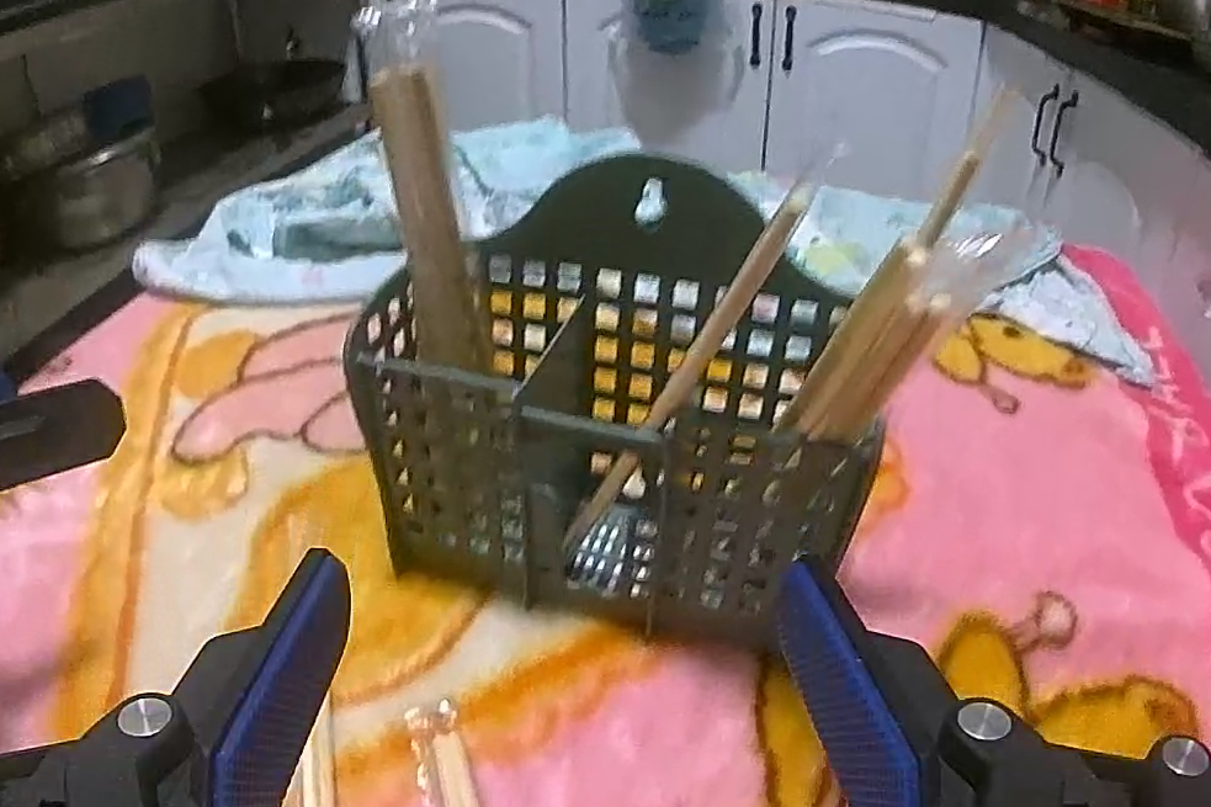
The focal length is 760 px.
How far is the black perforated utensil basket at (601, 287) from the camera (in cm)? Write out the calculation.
Physical span ≈ 17.3 cm
Edge pixels: (567, 607), (665, 158)
Apparent span = √((665 - 567)² + (607 - 158)²) = 460 px
Depth = focal length × physical span / apparent span = 760 × 17.3 / 460 = 28.6 cm
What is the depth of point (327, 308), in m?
0.496
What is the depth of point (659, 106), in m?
1.434
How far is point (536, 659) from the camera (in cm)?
27.3
